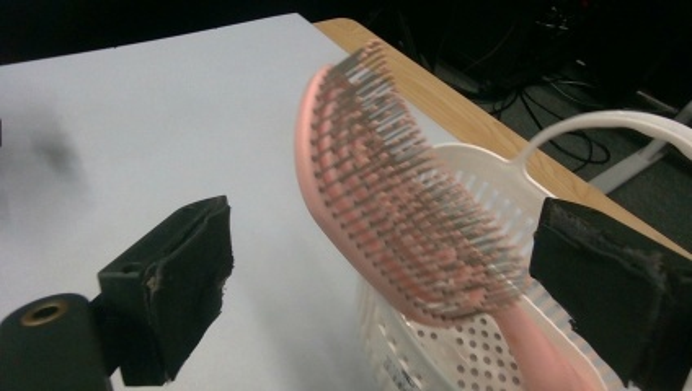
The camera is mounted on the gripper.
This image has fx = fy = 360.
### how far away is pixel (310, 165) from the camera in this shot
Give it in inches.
4.1in

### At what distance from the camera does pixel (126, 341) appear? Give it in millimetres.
62mm

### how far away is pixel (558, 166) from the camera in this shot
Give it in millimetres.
383mm

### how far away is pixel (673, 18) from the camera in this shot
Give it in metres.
1.242m

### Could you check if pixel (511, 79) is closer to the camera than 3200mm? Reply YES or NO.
YES

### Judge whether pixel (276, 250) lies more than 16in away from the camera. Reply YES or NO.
NO

